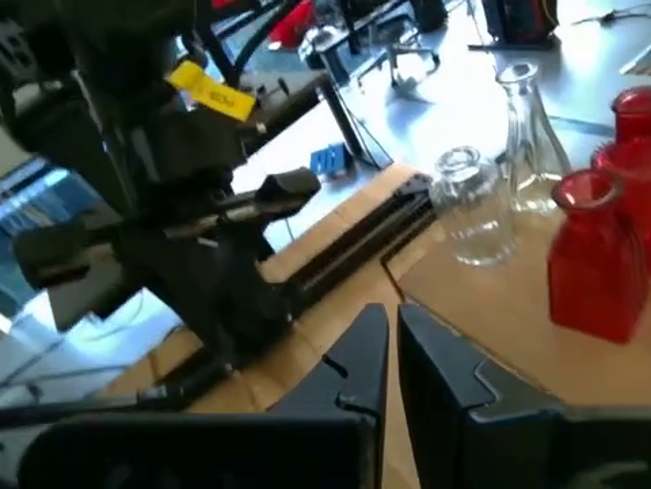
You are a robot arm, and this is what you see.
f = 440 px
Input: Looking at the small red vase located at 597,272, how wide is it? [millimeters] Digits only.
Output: 60
